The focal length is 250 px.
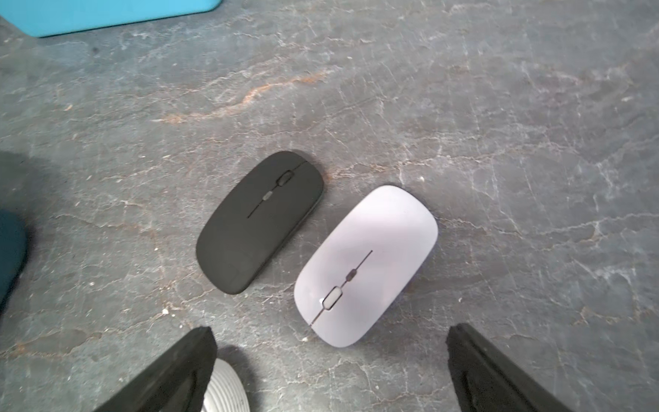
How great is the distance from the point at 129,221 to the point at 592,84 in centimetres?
41.0

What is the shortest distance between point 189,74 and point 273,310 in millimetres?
238

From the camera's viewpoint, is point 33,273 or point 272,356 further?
point 33,273

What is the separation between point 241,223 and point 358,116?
0.431 ft

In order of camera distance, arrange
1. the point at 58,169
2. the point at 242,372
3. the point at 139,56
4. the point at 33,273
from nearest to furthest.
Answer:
the point at 242,372 → the point at 33,273 → the point at 58,169 → the point at 139,56

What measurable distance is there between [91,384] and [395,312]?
0.737 feet

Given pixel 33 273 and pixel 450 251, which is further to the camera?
pixel 33 273

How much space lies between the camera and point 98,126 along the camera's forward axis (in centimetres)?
25.5

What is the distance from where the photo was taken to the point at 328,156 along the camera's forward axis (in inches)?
8.48

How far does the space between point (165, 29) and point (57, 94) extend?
13.5 centimetres

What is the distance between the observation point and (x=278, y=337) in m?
0.178

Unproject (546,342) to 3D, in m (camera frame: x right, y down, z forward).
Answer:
(0.139, 0.081, 0.159)

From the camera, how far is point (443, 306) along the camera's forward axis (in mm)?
172

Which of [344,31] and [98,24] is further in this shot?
[98,24]

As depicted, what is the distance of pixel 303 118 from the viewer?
0.230 meters

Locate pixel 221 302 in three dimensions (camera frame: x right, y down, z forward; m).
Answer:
(-0.081, 0.068, 0.190)

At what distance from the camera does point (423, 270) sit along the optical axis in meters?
0.180

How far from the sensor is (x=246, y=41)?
0.266 metres

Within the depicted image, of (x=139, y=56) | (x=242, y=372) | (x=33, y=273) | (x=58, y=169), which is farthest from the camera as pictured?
(x=139, y=56)

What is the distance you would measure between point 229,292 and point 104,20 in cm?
33.2

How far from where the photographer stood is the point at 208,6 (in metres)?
0.277

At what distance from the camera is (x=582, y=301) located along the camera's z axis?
163 mm

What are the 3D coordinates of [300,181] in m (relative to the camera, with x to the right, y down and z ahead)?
(-0.022, -0.018, 0.190)
